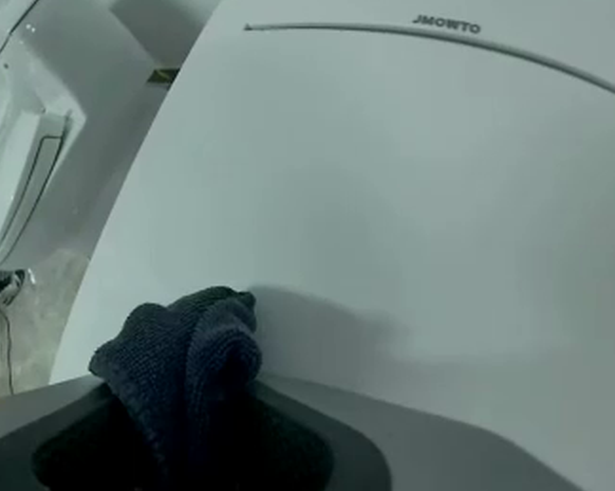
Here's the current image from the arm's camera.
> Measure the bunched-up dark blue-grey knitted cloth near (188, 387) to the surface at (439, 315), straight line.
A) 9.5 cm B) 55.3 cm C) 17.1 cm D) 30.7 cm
A)
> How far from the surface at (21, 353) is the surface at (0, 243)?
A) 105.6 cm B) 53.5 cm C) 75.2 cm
A)
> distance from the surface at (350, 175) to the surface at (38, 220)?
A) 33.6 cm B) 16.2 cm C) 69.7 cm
C)
